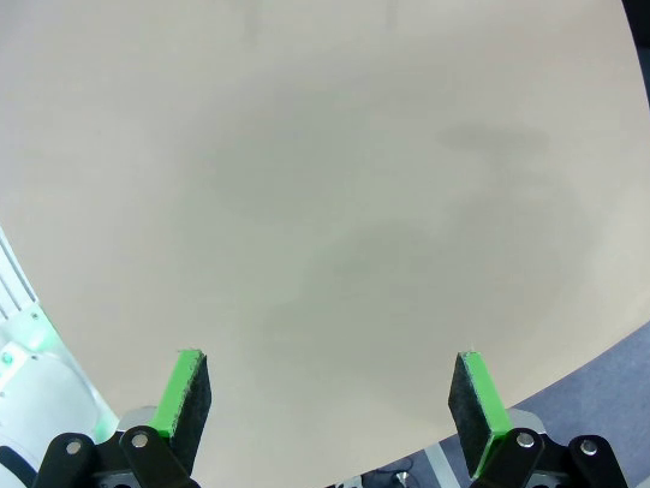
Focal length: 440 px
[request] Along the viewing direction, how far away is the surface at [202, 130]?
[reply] Approximately 11.7 in.
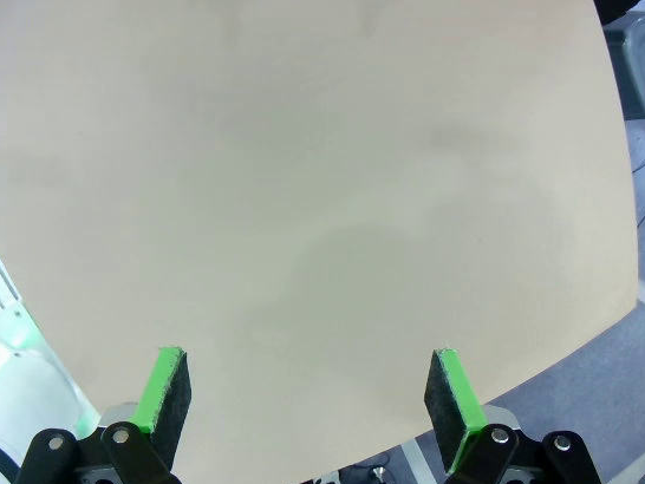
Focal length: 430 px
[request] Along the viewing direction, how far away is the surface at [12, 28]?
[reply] Approximately 9.5 in.
